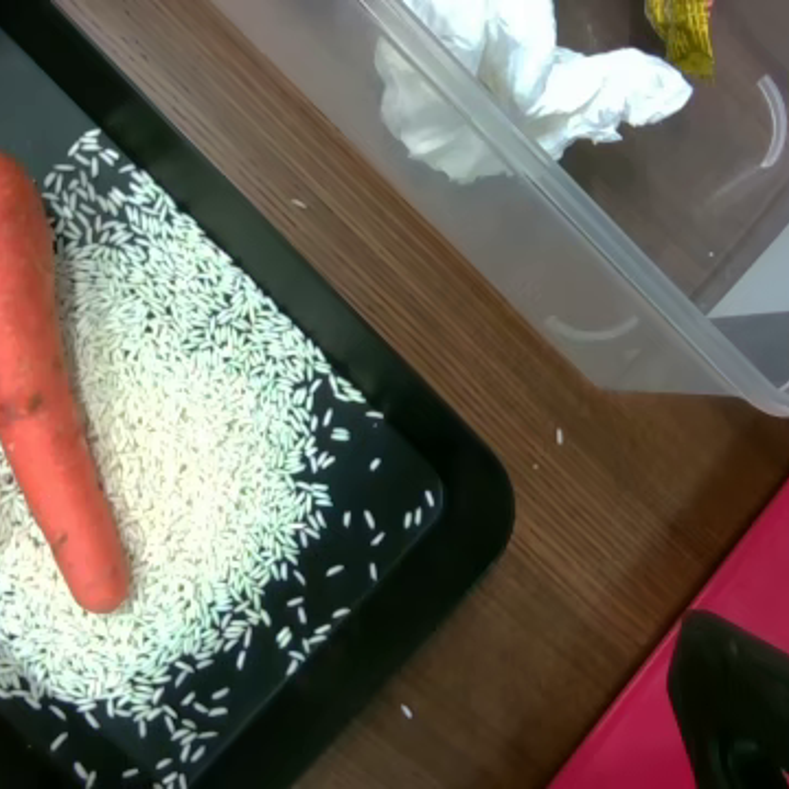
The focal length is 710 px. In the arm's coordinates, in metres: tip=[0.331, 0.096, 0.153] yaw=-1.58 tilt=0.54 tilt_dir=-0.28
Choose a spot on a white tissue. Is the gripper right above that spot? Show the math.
White tissue: pixel (566, 95)
Going straight down, the gripper lands at: (255, 518)
Error right in the picture ≈ 0.099 m
Error up in the picture ≈ 0.145 m
Picture right, in the arm's axes = (cos(yaw), sin(yaw)) = (cos(-1.58), sin(-1.58)) = (-0.009, -1.000)
Picture up, in the arm's axes = (-sin(yaw), cos(yaw)) = (1.000, -0.009)
Move = error right · picture right + error up · picture up = 0.099 · (-0.009, -1.000) + 0.145 · (1.000, -0.009) = (0.144, -0.100) m
Target = tip + move = (0.331, 0.096) + (0.144, -0.100) = (0.475, -0.004) m
Length of the move = √(0.144² + (-0.100)²) = 0.175 m
Lined up (within 0.02 m)? 0.175 ≥ 0.02, so no
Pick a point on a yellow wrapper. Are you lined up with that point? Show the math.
Yellow wrapper: pixel (693, 55)
Going straight down, the gripper lands at: (255, 518)
Error right in the picture ≈ 0.154 m
Error up in the picture ≈ 0.170 m
Picture right, in the arm's axes = (cos(yaw), sin(yaw)) = (cos(-1.58), sin(-1.58)) = (-0.009, -1.000)
Picture up, in the arm's axes = (-sin(yaw), cos(yaw)) = (1.000, -0.009)
Move = error right · picture right + error up · picture up = 0.154 · (-0.009, -1.000) + 0.170 · (1.000, -0.009) = (0.169, -0.156) m
Target = tip + move = (0.331, 0.096) + (0.169, -0.156) = (0.500, -0.060) m
Length of the move = √(0.169² + (-0.156)²) = 0.230 m
Lined up (within 0.02 m)? 0.230 ≥ 0.02, so no
